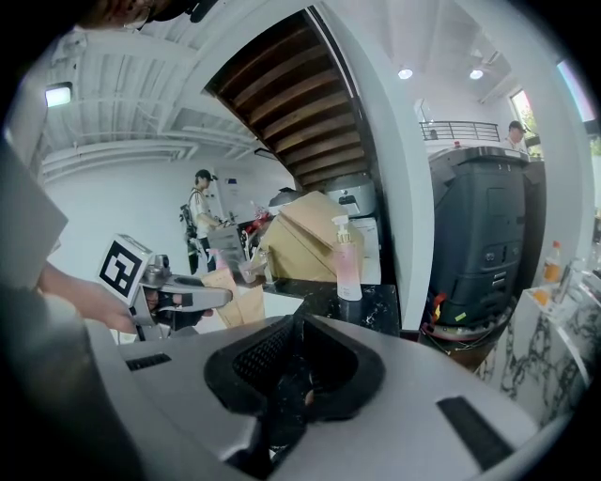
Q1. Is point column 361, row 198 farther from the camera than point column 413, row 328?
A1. yes

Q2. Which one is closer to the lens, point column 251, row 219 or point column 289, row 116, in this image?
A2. point column 289, row 116

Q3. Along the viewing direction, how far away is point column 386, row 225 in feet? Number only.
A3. 6.1

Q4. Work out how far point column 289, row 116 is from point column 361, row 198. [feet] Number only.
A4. 4.5

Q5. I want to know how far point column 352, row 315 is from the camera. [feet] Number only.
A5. 1.2

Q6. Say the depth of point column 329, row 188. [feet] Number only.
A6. 4.8

